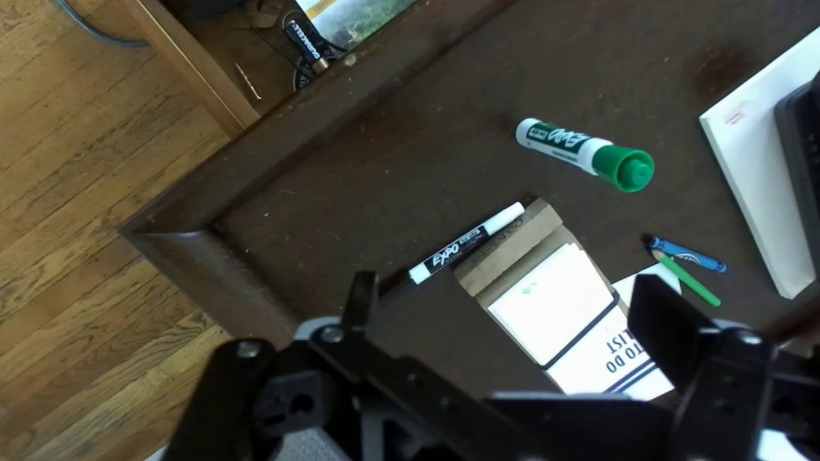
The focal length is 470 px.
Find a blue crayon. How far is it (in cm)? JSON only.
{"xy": [688, 253], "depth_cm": 35.8}
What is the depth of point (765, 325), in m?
0.402
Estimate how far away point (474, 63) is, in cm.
28.9
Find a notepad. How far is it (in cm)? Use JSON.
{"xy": [554, 307], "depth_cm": 33.4}
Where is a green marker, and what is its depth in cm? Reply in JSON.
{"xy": [564, 146], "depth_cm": 24.7}
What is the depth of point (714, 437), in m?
0.074
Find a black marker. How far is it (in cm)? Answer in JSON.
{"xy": [467, 243], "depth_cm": 32.2}
